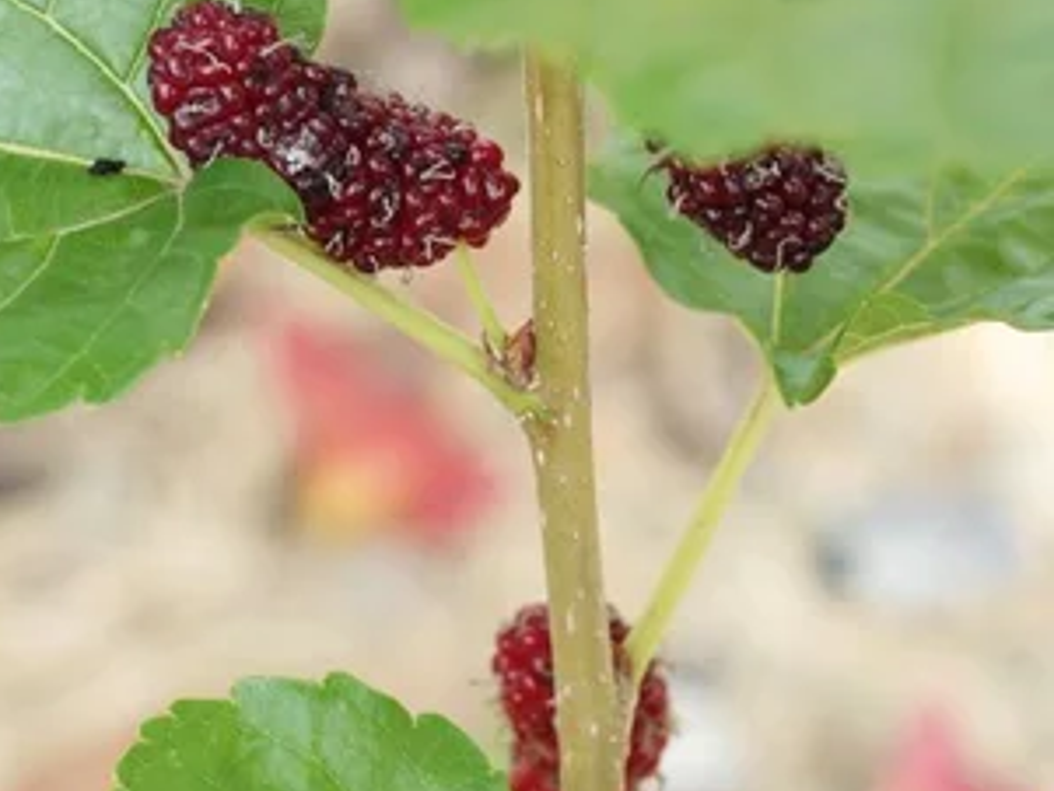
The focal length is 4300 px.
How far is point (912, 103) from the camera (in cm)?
26.4
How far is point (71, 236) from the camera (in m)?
0.34
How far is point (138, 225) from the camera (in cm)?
34.6
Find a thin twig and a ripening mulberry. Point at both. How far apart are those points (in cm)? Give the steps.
Thin twig: pixel (702, 526), depth ≈ 36.3 cm
Ripening mulberry: pixel (327, 141), depth ≈ 34.7 cm
Difference across the image ≈ 4.5 cm
Depth difference = 36.3 - 34.7 = 1.6 cm
Distance = sqrt(difference across the image^2 + depth difference^2) = sqrt(4.5^2 + 1.6^2) = 4.8 cm
